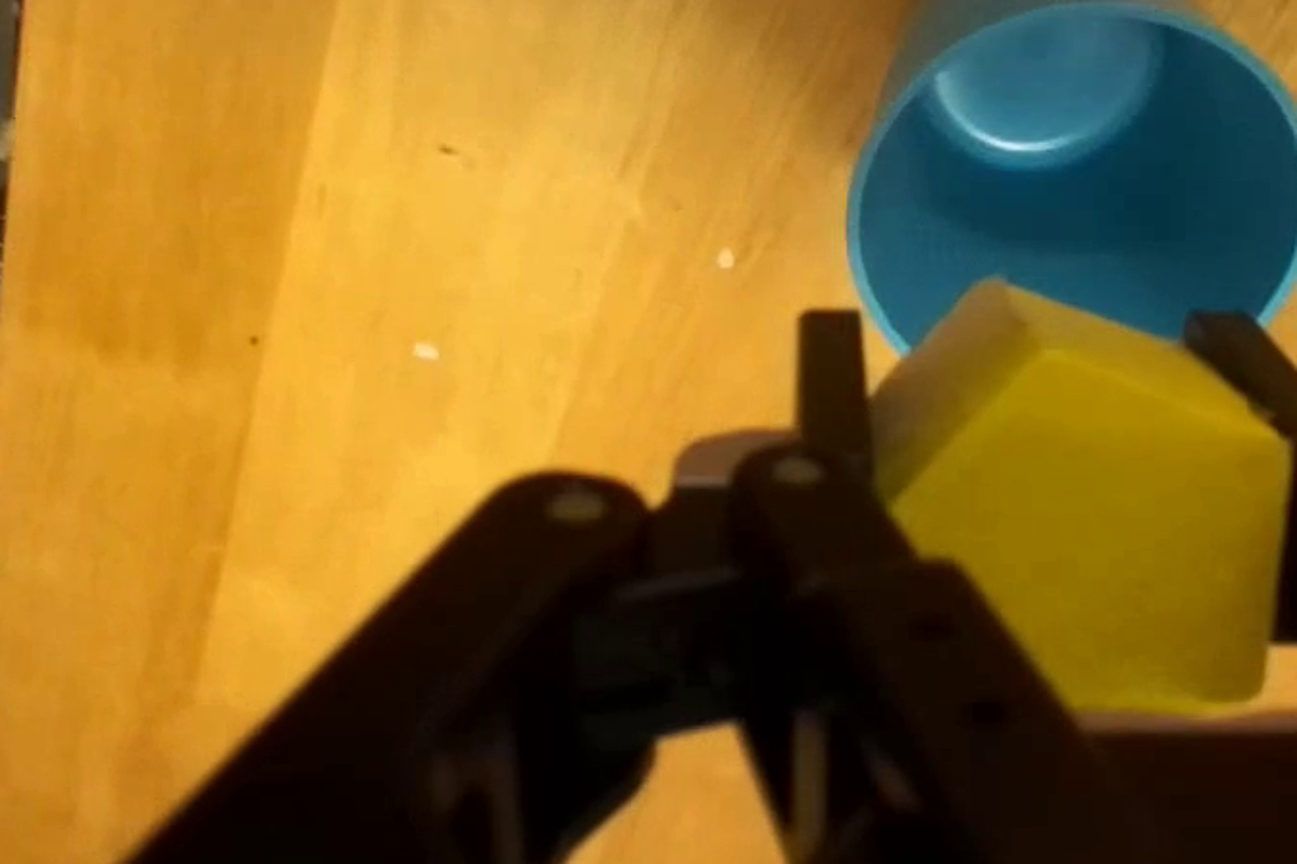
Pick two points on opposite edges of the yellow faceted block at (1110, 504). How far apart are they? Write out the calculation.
True size ≈ 4.6 cm
Opposite edges: (935, 329), (1263, 657)
Size in the image = √((1263 - 935)² + (657 - 329)²) = 464 px
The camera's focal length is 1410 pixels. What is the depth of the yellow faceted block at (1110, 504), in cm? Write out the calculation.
Depth = focal length · true size / size in the image = 1410 · 4.6 / 464 = 14.0 cm
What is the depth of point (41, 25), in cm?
32.2
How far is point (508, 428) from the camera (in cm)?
37.2
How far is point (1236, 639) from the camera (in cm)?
13.7
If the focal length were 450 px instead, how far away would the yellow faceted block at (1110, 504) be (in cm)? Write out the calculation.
Depth = focal length · true size / size in the image = 450 · 4.6 / 464 = 4.5 cm
